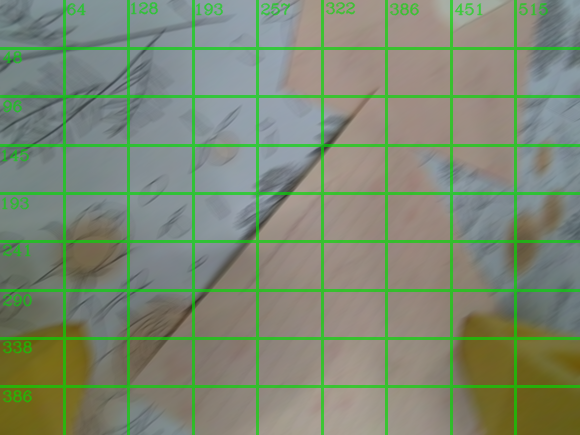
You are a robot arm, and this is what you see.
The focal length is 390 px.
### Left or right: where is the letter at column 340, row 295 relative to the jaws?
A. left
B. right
B. right

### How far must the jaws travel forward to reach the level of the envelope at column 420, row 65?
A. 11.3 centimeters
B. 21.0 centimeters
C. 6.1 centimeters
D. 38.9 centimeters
A. 11.3 centimeters

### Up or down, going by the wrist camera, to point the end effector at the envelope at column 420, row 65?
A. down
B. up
B. up

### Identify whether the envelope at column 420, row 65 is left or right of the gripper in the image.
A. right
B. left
A. right

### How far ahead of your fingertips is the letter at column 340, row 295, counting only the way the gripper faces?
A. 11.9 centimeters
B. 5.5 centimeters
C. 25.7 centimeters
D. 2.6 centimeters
B. 5.5 centimeters

